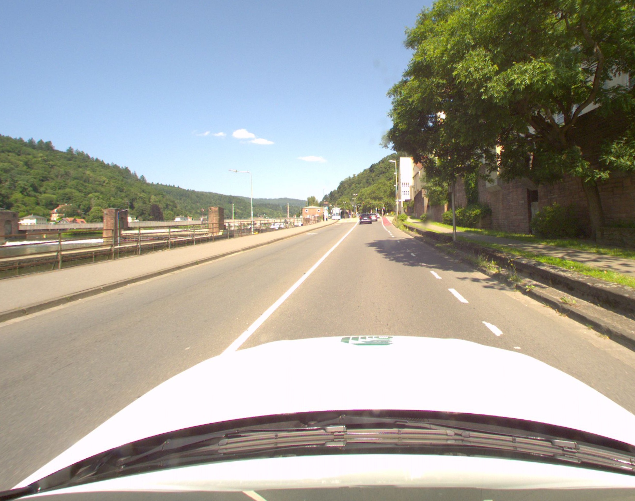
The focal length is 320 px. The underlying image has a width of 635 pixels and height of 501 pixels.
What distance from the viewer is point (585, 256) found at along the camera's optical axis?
23.0ft

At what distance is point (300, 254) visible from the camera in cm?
1337

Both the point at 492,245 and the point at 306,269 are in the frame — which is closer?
the point at 306,269

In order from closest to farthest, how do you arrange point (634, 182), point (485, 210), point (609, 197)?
point (634, 182), point (609, 197), point (485, 210)

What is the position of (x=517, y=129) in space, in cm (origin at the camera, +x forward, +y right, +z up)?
(806, 566, 335)

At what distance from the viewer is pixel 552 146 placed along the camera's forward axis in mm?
9679

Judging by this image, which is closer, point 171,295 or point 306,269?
point 171,295

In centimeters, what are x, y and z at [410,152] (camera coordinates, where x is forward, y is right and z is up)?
(1321, 409, 423)

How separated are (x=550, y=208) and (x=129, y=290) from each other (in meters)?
13.9

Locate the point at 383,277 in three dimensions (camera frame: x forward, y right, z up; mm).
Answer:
(7496, 1593, -629)

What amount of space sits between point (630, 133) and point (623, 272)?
20.6ft

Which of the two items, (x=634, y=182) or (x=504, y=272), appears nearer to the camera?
(x=504, y=272)

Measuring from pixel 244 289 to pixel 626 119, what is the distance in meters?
12.2

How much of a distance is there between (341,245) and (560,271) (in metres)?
10.7

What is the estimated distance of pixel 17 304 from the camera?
23.1ft

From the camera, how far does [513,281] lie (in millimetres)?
6179

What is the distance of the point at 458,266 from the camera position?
861 cm

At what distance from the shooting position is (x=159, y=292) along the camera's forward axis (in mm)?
7911

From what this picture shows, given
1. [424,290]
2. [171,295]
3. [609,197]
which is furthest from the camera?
[609,197]

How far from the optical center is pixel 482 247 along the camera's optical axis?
9142 mm

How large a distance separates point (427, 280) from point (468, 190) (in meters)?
20.2

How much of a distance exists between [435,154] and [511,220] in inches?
327

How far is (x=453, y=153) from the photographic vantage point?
12154 mm
